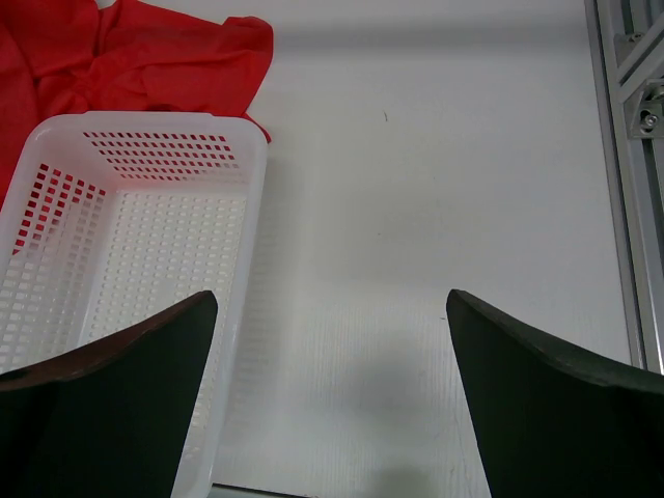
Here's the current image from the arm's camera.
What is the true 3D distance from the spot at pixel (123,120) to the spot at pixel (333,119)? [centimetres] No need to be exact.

23

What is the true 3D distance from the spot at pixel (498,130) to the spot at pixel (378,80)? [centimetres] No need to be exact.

16

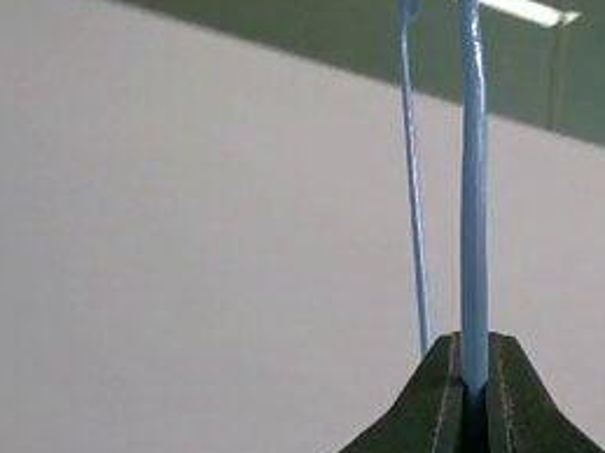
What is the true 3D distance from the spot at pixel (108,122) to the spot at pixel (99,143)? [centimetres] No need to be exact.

2

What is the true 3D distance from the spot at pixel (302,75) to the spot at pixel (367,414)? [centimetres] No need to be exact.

28

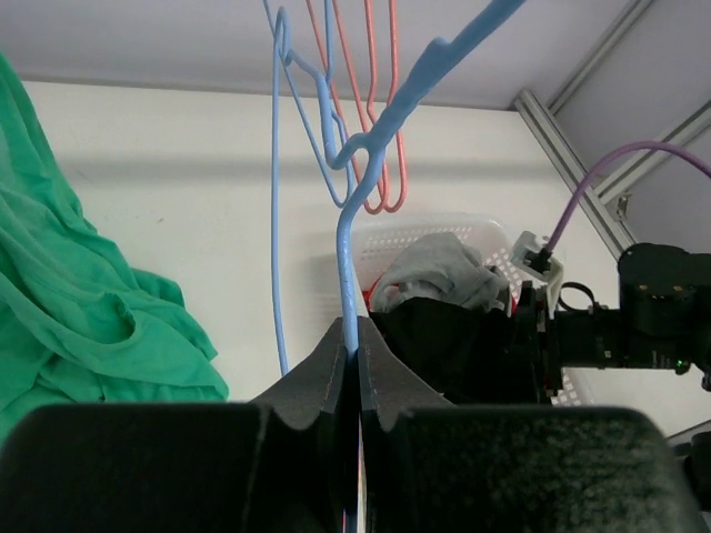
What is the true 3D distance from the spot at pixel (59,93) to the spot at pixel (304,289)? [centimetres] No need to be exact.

47

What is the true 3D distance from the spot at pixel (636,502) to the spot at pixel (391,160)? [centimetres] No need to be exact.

79

